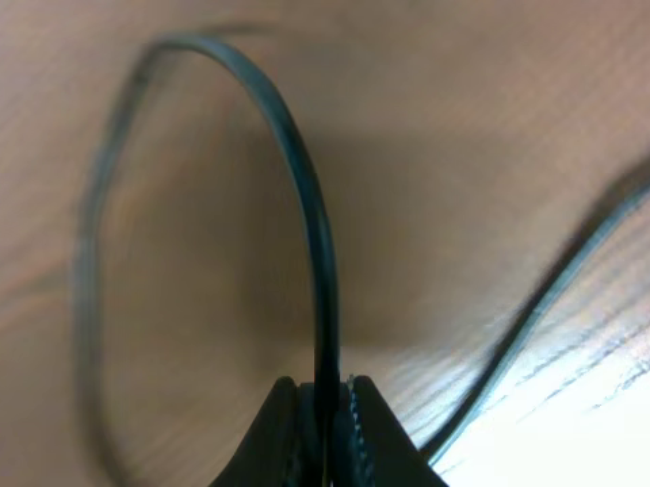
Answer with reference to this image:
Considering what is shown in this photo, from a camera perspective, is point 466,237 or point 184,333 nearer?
point 466,237

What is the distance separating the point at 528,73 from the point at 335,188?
0.079 metres

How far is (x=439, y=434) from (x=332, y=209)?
0.296ft

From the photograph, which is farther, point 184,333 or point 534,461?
point 184,333

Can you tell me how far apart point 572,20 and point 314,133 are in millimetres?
98

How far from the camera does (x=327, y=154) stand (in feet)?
0.554

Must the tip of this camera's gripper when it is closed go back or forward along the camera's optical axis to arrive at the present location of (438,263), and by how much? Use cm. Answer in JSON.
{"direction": "forward", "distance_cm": 6.3}

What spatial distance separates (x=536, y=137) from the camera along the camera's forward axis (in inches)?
6.00

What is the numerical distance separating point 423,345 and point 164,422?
110 mm

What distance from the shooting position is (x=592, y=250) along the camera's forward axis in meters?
0.147

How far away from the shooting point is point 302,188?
0.170 m

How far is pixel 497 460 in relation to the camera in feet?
0.494

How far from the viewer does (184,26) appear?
0.185 meters

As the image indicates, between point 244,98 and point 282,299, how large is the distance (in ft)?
0.270

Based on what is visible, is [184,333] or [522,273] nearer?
[522,273]

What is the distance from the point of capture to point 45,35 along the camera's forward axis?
0.201 meters

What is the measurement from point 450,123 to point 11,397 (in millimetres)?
222

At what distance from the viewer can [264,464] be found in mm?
59

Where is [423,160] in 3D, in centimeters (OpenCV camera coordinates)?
(3.6, -3.0, 16.1)

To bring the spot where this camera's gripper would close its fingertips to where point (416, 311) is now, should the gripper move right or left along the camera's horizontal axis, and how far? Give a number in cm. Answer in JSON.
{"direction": "right", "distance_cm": 3.4}

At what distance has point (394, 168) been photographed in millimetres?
163

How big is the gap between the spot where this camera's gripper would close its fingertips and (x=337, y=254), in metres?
0.077

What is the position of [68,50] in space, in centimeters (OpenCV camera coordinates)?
(-11.7, -8.8, 19.8)

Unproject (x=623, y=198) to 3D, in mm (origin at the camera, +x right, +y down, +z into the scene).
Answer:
(100, -15, 145)

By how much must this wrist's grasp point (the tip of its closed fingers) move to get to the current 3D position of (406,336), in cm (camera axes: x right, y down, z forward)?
(3.1, 0.0, 6.4)
